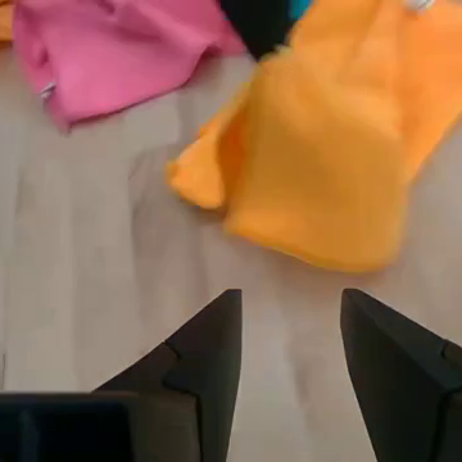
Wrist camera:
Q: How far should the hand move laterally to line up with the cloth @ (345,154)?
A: right: 3.0cm
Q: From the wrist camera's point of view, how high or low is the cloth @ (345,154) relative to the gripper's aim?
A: up: 2.1cm
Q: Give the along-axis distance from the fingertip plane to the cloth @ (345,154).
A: 10.3cm
